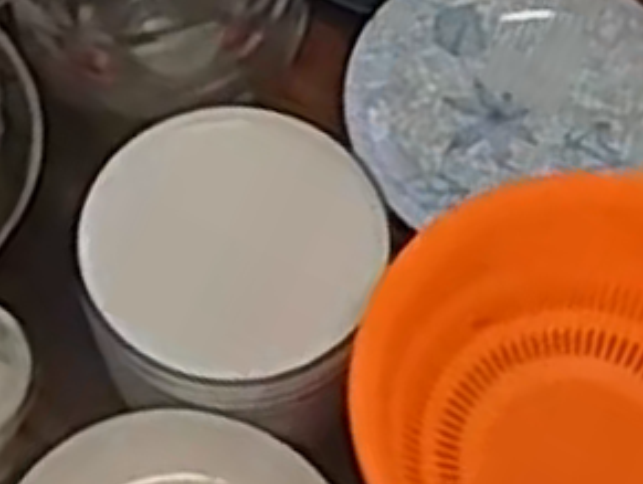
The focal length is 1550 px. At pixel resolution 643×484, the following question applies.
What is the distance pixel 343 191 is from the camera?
2.771ft

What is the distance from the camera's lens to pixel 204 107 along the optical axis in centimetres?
89.6

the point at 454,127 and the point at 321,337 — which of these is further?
the point at 454,127

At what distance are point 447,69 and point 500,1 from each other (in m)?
0.056

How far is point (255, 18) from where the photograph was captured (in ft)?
2.900

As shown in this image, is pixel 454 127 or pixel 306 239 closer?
pixel 306 239

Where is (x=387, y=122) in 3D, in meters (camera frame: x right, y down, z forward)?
(0.039, -0.070, 0.925)

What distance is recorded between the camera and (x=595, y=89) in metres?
0.948

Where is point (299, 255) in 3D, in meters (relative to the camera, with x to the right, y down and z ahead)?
(-0.012, 0.007, 0.841)

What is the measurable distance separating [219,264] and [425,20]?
0.696ft

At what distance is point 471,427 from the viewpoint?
81.8 centimetres

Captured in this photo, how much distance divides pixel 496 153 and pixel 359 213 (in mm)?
131

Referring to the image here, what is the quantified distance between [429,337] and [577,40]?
25.2 cm

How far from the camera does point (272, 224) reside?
2.775 feet

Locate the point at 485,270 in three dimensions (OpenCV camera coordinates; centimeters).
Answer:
(8.0, 1.4, 78.4)

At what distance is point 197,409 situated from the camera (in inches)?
32.33

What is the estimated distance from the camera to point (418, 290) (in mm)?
779

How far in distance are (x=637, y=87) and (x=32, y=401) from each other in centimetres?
39.9

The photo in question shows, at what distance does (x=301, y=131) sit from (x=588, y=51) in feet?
0.671

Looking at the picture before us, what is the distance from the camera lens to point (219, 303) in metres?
0.844

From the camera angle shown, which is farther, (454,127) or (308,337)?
(454,127)
